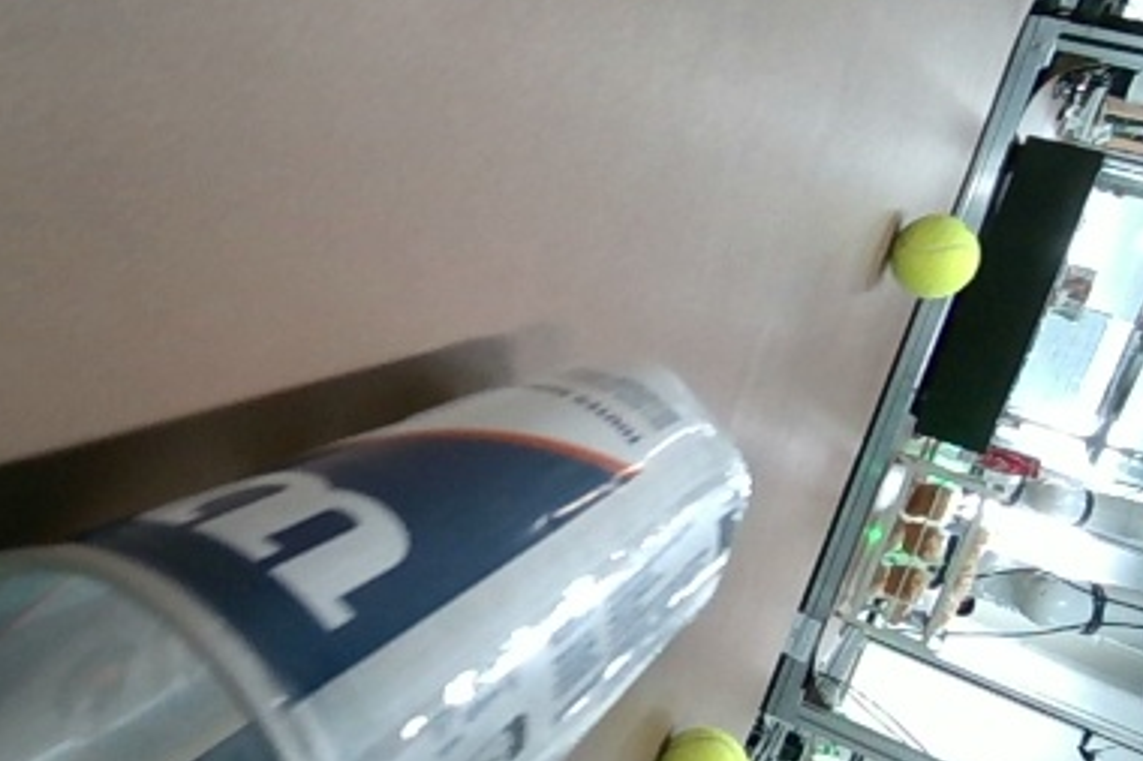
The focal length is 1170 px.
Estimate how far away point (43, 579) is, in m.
0.152
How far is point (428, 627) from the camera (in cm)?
16.5
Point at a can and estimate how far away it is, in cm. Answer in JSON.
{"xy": [356, 645], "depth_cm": 15.3}
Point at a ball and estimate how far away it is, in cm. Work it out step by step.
Position in the image: (936, 248)
Edges: (935, 215), (935, 296)
Size in the image = 296 − 215 = 81 px
Physical size ≈ 6.7 cm
Distance = focal length × physical size ÷ size in the image = 1170 × 6.7 ÷ 81 = 96.8 cm
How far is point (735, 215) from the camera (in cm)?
47.4
